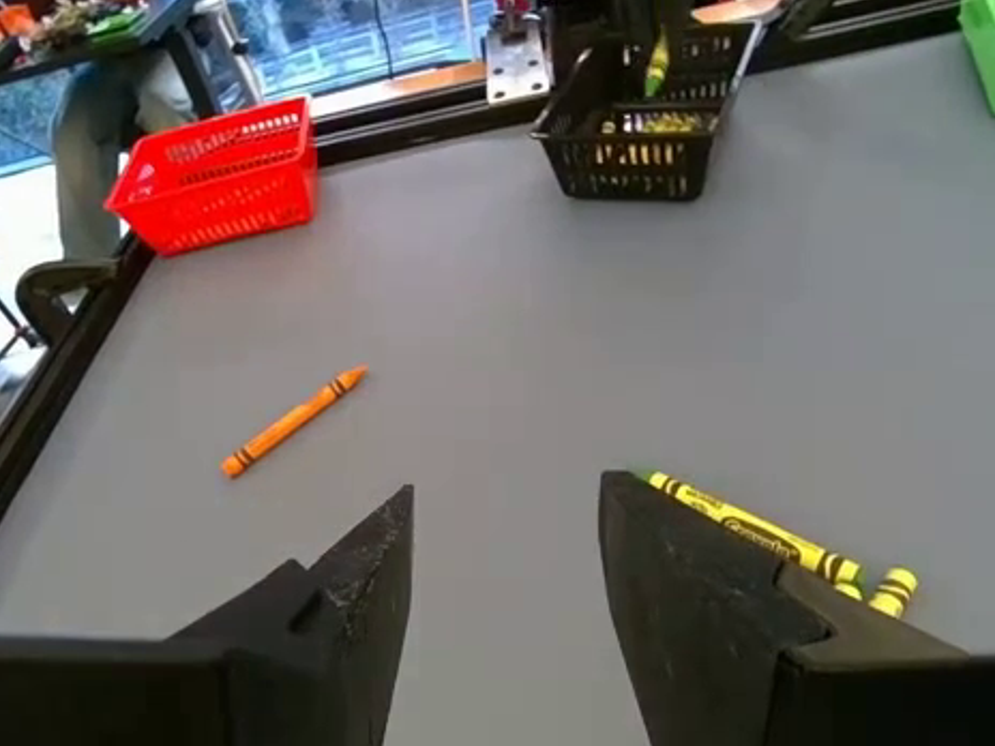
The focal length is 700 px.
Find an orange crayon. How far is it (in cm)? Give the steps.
Location: (290, 423)
Edge pixels: (223, 473), (363, 367)
Size in pixels = sqrt((363 - 223)^2 + (473 - 367)^2) = 176 px
Real size ≈ 9.1 cm
Depth = focal length * real size / size in pixels = 700 * 9.1 / 176 = 36.2 cm
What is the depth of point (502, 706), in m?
0.236
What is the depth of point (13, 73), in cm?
167.1
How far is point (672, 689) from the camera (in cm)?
7.7
